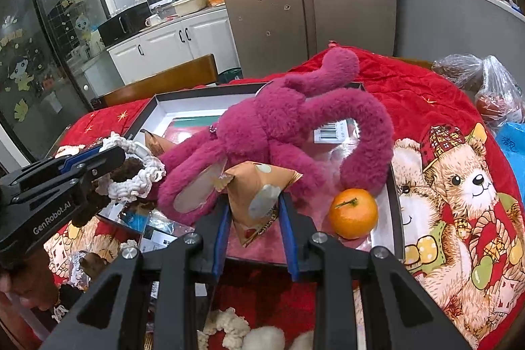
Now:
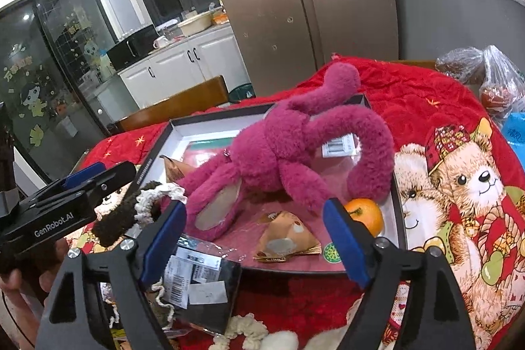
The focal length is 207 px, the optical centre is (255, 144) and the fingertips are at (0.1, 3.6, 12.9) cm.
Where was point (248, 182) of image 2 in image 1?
[234, 161]
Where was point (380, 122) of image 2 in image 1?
[382, 109]
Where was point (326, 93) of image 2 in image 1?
[324, 76]
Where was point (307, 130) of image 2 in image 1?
[303, 110]
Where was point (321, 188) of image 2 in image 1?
[316, 173]
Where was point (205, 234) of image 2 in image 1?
[184, 217]
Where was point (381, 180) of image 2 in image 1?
[378, 170]
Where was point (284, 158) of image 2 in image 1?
[275, 138]
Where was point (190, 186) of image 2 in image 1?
[170, 161]
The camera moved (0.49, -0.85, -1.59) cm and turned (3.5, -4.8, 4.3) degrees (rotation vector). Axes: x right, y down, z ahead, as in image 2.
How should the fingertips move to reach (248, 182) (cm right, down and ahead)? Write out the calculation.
In image 1: (234, 161)
Lens distortion: small
Corrected for the turn = (234, 161) rotated by (-3.5, 4.8, -4.3) degrees = (253, 175)
Disparity in y = 175 - 182 = -7 px, too small to triangulate
Estimated depth ~ 18.0 cm
Right of the camera = (x - centre x) * depth / focal length = (248 - 255) * 18.0 / 207 = -0.6 cm
Down from the camera = (y - centre y) * depth / focal length = (182 - 144) * 18.0 / 207 = 3.3 cm
Offset = (right, down, depth) - fingertips = (-0.6, 3.3, 18.0) - (0.1, 3.6, 12.9) = (-0.7, -0.3, 5.1) cm
Would the fingertips close on that exact spot? no
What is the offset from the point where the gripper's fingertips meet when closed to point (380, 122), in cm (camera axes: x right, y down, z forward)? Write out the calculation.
In image 1: (382, 109)
Lens distortion: significant, but it mostly cancels in the depth
Corrected for the turn = (382, 109) rotated by (-3.5, 4.8, -4.3) degrees = (403, 110)
Disparity in x = 403 - 380 = 23 px
Pixels from centre = 403 - 255 = 148 px
Depth = (focal length * move right - pixels from centre * move ahead) / disparity = (207 * 0.49 - 148 * (-1.59)) / 23 = (101.43 - (-235.32)) / 23 = 336.75 / 23 = 14.6 cm
Right of the camera ~ 10.2 cm
Down from the camera ~ -1.8 cm
Offset = (right, down, depth) - fingertips = (10.2, -1.8, 14.6) - (0.1, 3.6, 12.9) = (10.1, -5.4, 1.7) cm
Would the fingertips close on that exact spot? no
